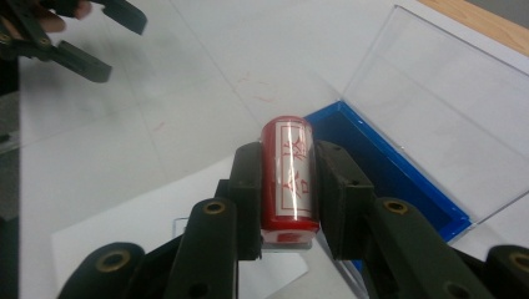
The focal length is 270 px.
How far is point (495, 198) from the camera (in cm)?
20.0
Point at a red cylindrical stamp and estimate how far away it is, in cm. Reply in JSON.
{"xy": [288, 217], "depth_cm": 8.3}
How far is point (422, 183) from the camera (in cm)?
19.0
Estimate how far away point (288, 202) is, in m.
0.085
